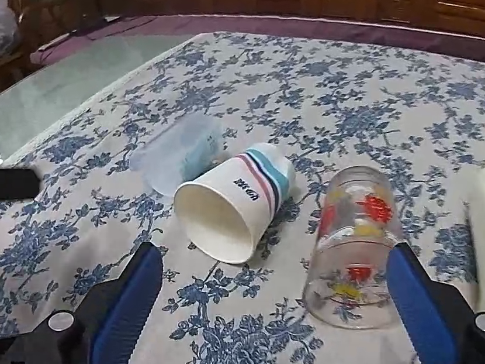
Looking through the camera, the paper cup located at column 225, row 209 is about 246 millimeters away.
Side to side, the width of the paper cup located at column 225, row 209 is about 60 millimeters.
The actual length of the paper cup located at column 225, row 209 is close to 96 millimeters.
